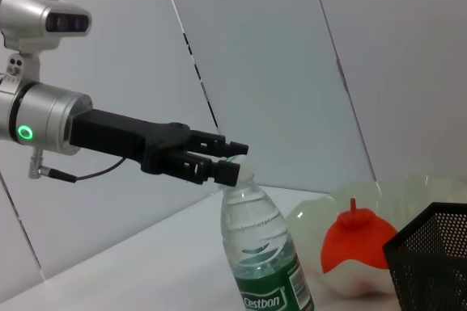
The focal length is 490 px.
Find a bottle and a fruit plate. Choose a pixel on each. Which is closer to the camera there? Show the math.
Bottle: pixel (258, 244), depth ~ 41.3 cm
Fruit plate: pixel (396, 199), depth ~ 58.7 cm
Comparison: 41.3 < 58.7
Answer: bottle
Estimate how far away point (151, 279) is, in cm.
69.0
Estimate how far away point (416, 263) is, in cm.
31.5
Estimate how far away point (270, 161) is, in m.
0.89
